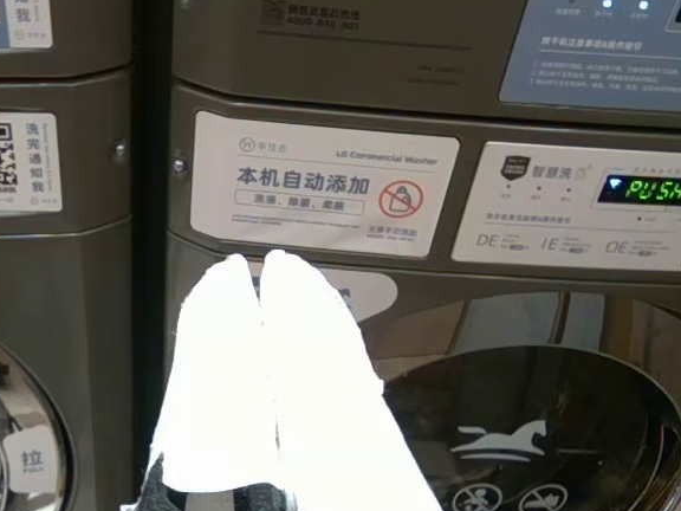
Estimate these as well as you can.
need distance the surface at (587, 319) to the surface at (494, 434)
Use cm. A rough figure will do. Straight line: 16 centimetres.
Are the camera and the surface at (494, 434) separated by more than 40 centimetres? yes
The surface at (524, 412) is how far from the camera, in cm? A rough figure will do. I'd say 78 centimetres.
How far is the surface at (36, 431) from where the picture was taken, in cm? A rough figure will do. It's roughly 73 centimetres from the lens.
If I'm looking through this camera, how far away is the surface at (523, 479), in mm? It's 840 millimetres away.
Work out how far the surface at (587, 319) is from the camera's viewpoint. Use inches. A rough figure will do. Depth: 28 inches.
